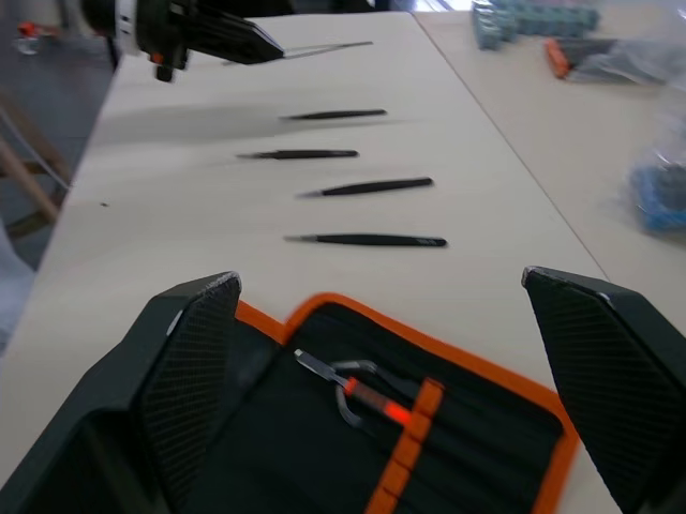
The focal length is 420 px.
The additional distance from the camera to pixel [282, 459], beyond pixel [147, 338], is 135 mm.
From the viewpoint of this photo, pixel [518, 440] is 205 mm away.
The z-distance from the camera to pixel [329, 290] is 276 mm.
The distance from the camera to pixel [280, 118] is 425 mm.
